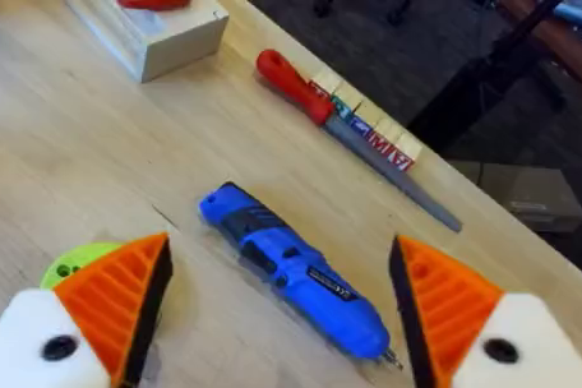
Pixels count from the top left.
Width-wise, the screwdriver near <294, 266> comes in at 5.0 centimetres.
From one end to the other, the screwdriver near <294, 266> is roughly 22.9 centimetres.
